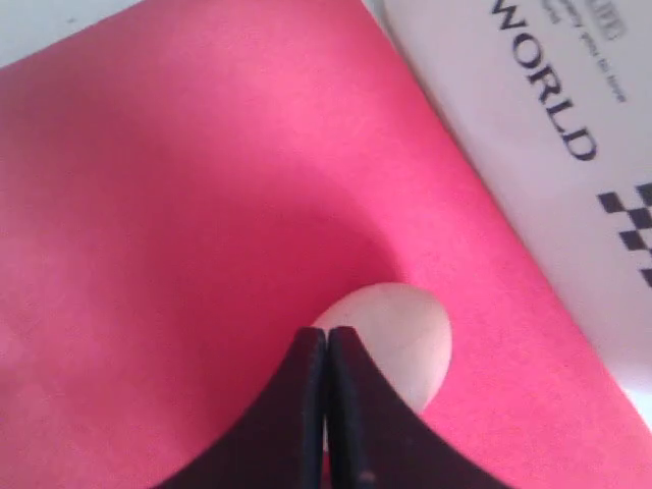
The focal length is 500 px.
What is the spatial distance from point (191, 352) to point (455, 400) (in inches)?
3.71

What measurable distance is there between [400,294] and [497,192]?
6.3cm

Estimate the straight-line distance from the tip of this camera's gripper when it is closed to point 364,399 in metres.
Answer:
0.036

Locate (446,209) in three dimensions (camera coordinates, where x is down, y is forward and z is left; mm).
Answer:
(-5, 183, -45)

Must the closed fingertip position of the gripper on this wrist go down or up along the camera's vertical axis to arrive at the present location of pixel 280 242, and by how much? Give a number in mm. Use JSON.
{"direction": "up", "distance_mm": 27}

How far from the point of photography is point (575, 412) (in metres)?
0.192

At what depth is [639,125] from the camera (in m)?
0.126

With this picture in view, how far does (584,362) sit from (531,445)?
0.038 m

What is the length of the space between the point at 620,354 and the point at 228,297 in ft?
0.461

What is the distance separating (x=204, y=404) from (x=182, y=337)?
0.022 metres

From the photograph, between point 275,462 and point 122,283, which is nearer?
point 275,462

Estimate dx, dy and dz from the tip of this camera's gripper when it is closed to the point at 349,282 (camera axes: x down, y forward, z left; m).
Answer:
(-0.014, 0.051, -0.007)

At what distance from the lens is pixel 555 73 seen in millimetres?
139

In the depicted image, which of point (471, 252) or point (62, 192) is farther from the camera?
point (471, 252)

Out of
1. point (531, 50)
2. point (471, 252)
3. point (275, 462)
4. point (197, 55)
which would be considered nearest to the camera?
point (275, 462)

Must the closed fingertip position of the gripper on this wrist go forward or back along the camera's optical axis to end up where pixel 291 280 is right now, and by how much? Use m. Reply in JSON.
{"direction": "forward", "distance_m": 0.046}

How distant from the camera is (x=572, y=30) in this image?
0.422 feet

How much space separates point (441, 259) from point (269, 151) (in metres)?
0.072

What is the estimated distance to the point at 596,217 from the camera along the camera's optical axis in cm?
15.3

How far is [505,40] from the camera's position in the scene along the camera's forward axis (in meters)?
0.148

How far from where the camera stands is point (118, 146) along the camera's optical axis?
155 mm

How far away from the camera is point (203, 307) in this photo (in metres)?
0.158

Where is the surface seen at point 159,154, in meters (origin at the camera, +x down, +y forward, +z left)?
(-0.022, 0.158, 0.051)

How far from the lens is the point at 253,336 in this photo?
0.528 feet

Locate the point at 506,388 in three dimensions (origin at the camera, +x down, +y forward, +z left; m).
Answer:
(0.060, 0.186, -0.067)

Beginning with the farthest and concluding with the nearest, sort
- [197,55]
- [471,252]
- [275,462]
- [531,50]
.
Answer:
[471,252], [197,55], [531,50], [275,462]

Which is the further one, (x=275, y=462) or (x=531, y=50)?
(x=531, y=50)
